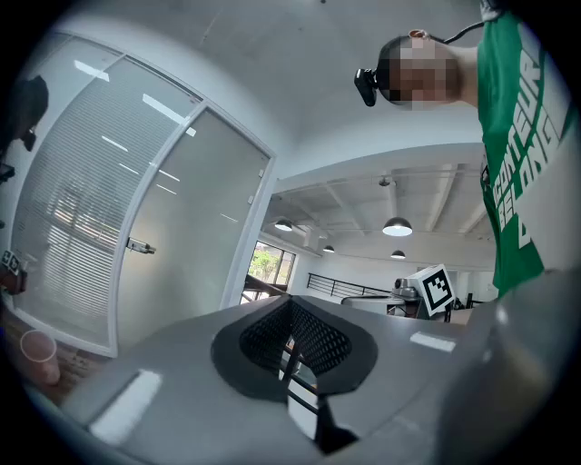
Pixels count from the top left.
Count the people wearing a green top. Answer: There is one person wearing a green top.
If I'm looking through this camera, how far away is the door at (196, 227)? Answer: 0.96m.
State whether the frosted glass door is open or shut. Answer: The frosted glass door is shut.
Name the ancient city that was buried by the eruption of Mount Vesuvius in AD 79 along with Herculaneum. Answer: Pompeii
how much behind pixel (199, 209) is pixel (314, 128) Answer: 0.66m.
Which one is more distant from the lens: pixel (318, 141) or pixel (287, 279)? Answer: Pixel (287, 279).
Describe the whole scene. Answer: A fisheye view shows a bright indoor space with white walls, frosted glass panels on the left and dome-shaped lamps hanging from the ceiling. A person in a green and white shirt with a device strapped to their head is on the right, near a white cube bearing a black-and-white marker. Dark, textured gripper fingers reach in from the bottom.
